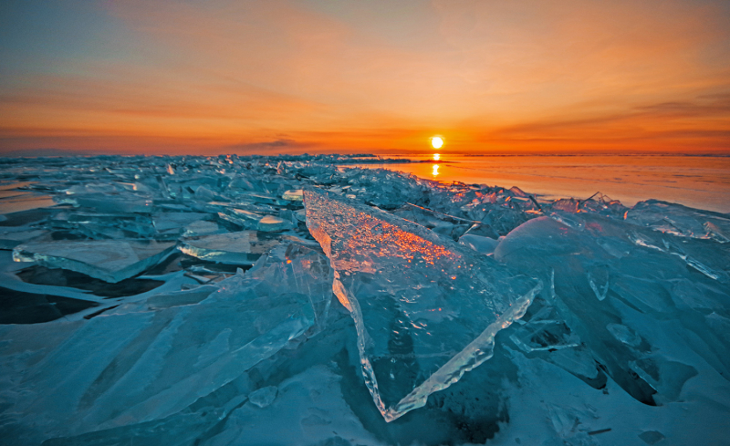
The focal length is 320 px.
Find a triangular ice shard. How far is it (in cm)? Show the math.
Location: (413, 298)
Opposite edges: (307, 189), (475, 366)
Apparent size = √((475 - 307)² + (366 - 189)²) = 244 px
True size ≈ 70.0 cm
Distance = focal length × true size / apparent size = 320 × 70.0 / 244 = 91.8 cm
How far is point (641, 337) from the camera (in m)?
0.972
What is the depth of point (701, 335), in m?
0.953
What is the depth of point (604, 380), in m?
0.874
